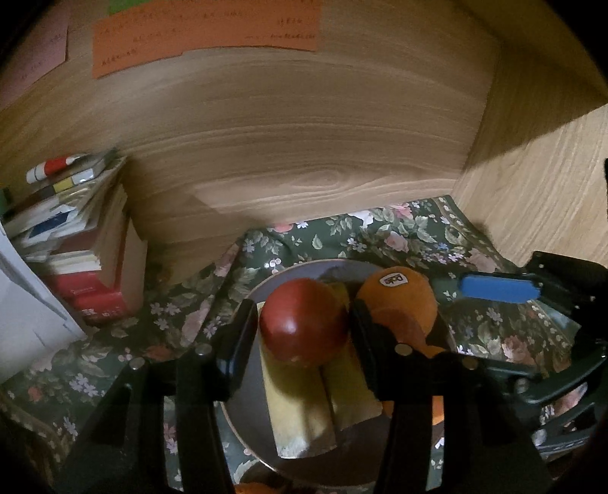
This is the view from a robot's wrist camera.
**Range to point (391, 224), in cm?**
30.2 centimetres

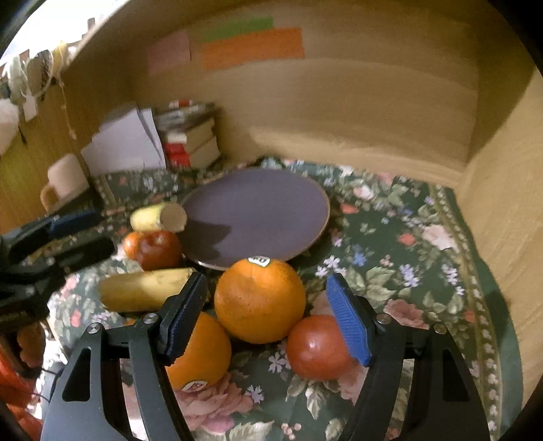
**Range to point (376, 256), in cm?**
20.2 centimetres

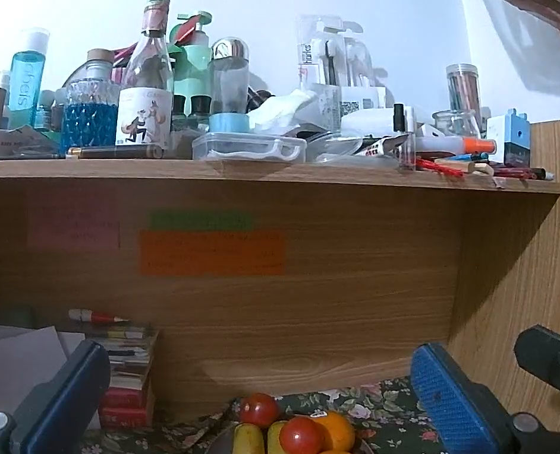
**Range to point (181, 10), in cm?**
46.8 centimetres

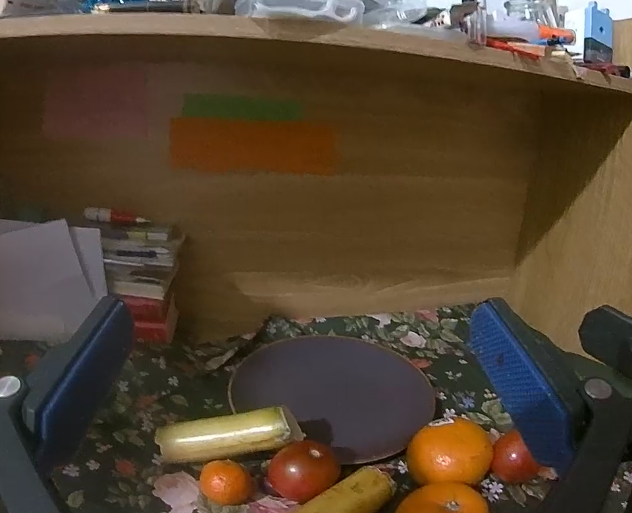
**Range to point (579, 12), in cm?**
34.7 centimetres

